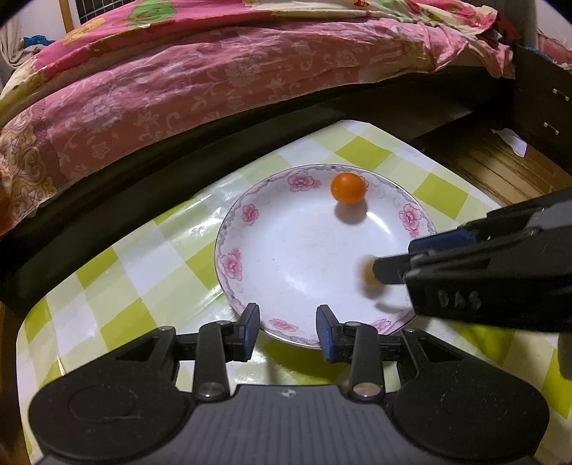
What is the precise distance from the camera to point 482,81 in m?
0.589

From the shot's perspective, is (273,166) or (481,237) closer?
(481,237)

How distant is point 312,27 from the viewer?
277 mm

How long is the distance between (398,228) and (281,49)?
25.4 centimetres

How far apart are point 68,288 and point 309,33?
1.431 feet

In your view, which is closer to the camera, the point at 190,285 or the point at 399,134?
the point at 190,285

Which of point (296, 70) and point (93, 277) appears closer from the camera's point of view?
point (93, 277)

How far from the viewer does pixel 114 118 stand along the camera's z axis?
0.205 meters

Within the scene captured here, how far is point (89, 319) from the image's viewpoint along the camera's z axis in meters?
0.204

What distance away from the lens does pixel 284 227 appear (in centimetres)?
25.2

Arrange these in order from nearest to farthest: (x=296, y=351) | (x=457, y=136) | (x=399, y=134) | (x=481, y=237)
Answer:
1. (x=481, y=237)
2. (x=296, y=351)
3. (x=399, y=134)
4. (x=457, y=136)

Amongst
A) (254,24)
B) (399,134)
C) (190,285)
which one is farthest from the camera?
(399,134)

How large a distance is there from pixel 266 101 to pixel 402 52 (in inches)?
11.53

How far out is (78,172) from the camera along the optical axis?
0.695ft

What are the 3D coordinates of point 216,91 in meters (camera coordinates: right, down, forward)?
(-0.079, -0.176, 0.252)

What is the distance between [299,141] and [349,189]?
13.6 centimetres

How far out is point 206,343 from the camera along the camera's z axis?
0.091 metres

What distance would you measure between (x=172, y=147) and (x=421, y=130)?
0.535m

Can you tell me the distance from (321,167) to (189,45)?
0.695ft

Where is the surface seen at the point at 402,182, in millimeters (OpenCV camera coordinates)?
(135, -77, 286)

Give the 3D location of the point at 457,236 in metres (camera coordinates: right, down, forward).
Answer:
(0.108, -0.007, 0.144)

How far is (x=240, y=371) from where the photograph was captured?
0.180m

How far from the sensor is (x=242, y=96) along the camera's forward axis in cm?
27.4
